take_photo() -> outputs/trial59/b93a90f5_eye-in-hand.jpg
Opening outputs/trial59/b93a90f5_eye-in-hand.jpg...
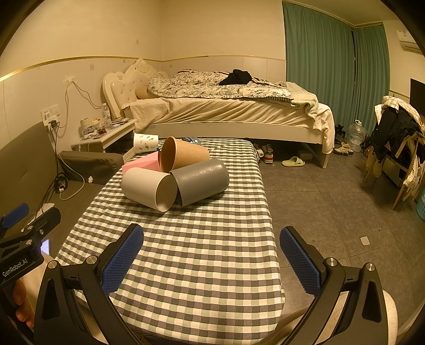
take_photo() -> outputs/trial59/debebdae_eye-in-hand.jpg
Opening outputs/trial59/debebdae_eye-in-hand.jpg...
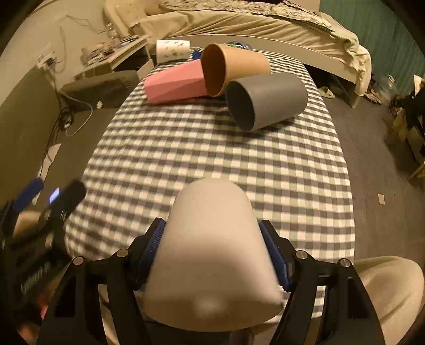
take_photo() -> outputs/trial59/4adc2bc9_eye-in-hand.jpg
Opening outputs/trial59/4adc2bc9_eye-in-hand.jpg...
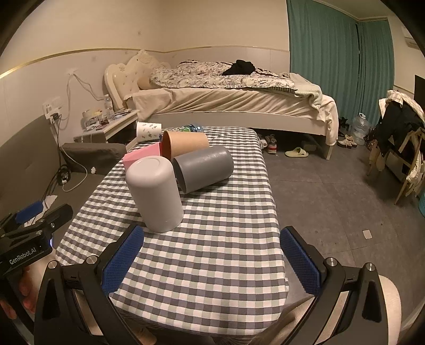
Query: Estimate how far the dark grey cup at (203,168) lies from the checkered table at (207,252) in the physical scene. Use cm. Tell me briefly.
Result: Straight line: 13.9 centimetres.
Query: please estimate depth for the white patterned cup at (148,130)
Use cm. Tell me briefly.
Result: I'd estimate 47.6 centimetres.
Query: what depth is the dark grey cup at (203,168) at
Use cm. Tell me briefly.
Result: Around 28.2 centimetres.
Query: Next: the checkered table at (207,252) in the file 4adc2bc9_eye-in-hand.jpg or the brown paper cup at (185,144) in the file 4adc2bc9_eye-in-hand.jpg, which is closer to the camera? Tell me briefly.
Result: the checkered table
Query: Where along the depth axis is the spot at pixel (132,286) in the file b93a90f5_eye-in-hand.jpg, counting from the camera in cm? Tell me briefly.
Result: Depth: 17.2 centimetres.
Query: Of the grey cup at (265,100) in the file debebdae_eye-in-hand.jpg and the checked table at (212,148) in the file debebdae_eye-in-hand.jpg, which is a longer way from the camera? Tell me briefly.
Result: My answer is the checked table.
